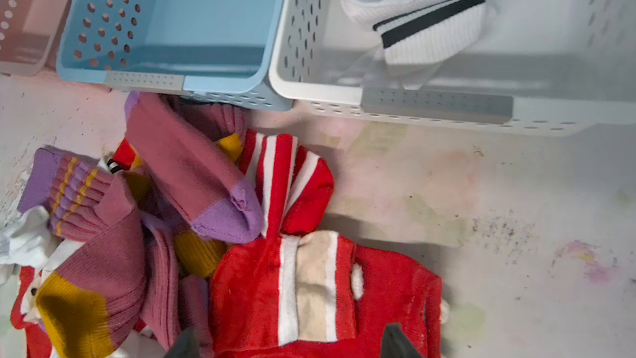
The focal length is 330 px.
In the wrist cam, what up/down offset separates the end effector's pointing axis from the white basket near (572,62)? Reply in plain English.
To bring the jaws onto the white basket vertically in the wrist view, the gripper should travel 1.3 in up.
In image terms, is the white basket left of the end effector?
No.
how much further forward from the fingertips to the white basket
Reply in plain English.
The forward offset of the white basket from the gripper's fingertips along the gripper's axis is 7.3 in.
